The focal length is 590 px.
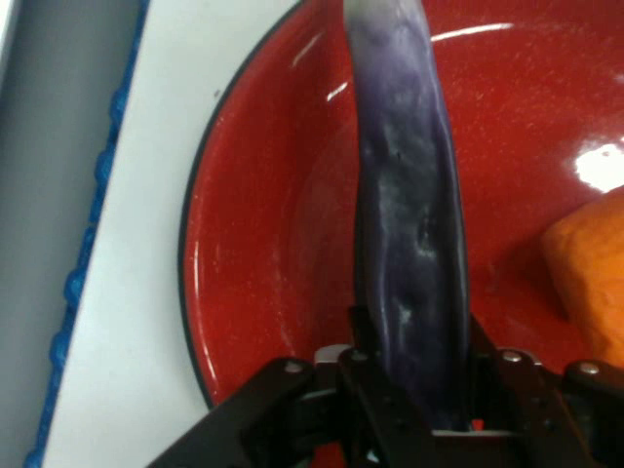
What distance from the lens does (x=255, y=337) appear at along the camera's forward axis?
0.766 ft

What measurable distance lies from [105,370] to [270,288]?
8.4 cm

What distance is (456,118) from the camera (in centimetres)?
24.3

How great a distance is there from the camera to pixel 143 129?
0.262 m

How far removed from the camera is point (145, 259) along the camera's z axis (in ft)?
0.851

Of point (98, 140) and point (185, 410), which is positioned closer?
point (185, 410)

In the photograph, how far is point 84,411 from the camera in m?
0.260

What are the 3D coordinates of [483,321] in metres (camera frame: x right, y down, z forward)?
(0.068, 0.035, 0.238)

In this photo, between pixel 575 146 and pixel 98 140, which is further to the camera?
pixel 98 140

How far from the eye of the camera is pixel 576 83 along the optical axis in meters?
0.238

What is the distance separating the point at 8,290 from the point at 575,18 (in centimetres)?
28.2

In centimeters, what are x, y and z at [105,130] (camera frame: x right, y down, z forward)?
(-10.3, -5.2, 29.7)

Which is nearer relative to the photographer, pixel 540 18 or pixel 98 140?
pixel 540 18

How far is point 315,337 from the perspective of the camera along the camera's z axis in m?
0.242

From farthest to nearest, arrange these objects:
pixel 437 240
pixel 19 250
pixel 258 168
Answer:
pixel 19 250 > pixel 258 168 > pixel 437 240

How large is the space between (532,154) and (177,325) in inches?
6.47

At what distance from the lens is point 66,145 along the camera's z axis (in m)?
0.295

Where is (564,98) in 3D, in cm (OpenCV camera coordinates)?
(10.1, -5.4, 23.8)

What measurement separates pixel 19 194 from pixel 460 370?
238 mm

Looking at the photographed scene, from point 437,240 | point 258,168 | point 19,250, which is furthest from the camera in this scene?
point 19,250

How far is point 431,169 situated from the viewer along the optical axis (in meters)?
0.149

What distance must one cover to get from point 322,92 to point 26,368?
0.656ft

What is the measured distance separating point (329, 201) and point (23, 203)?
0.157 metres
